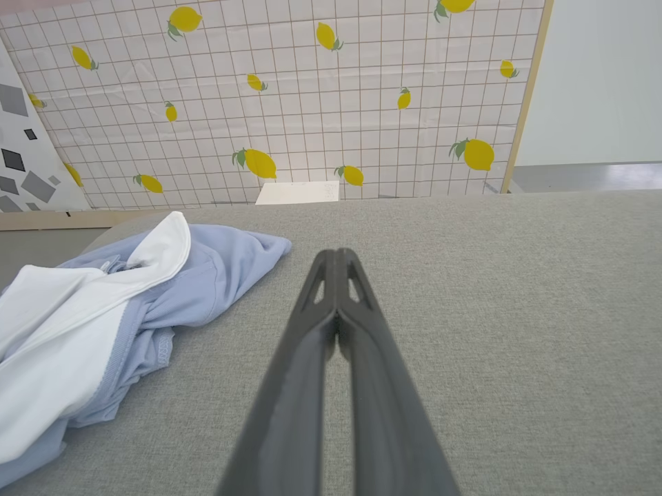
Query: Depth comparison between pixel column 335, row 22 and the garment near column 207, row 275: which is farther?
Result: pixel column 335, row 22
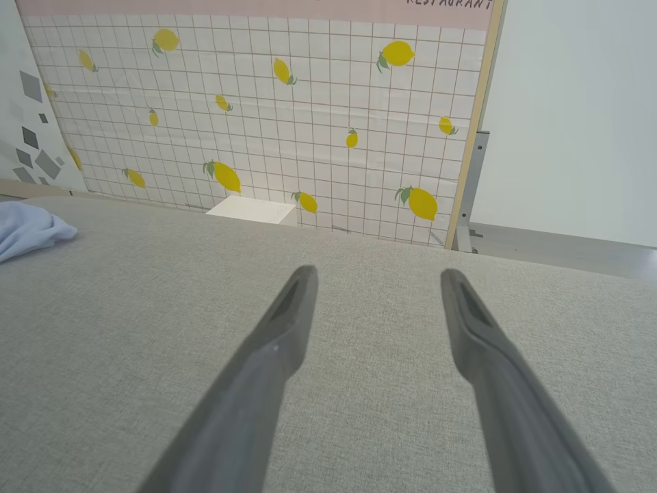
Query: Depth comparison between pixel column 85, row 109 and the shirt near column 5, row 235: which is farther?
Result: pixel column 85, row 109
